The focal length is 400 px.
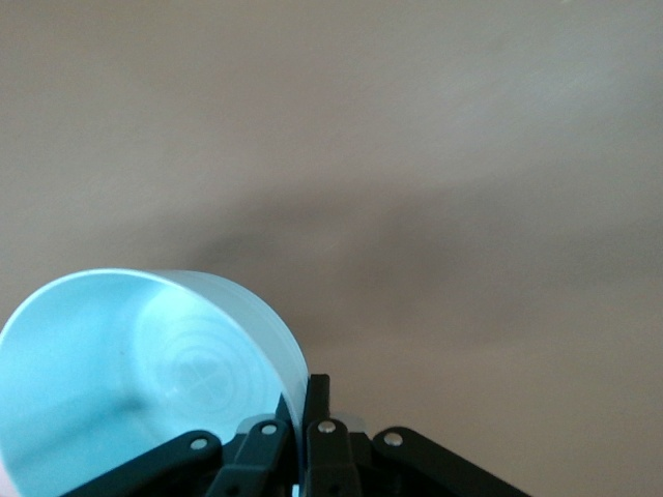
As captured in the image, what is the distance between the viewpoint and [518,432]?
0.285 metres

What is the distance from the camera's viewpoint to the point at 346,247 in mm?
274

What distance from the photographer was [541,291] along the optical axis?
10.55 inches

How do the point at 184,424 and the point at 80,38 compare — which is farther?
the point at 80,38

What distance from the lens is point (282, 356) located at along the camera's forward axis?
0.143 metres

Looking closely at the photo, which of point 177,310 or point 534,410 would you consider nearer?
point 177,310

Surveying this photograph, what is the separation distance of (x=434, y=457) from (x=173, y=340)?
133 millimetres

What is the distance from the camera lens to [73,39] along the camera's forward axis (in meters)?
0.275

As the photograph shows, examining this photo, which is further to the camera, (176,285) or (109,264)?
(109,264)

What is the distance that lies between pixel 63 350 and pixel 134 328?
28 mm

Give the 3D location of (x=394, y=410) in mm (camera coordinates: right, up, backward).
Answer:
(44, -117, -290)

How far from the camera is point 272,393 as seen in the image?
0.595 ft

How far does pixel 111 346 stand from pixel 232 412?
6.4 cm

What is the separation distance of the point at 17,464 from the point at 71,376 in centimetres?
3.4

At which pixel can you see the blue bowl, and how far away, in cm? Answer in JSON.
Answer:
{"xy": [136, 384], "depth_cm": 19.1}

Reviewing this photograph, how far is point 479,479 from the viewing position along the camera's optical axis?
0.304 feet

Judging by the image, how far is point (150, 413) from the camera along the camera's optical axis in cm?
19.2

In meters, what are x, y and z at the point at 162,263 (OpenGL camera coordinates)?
(-0.123, -0.010, -0.285)
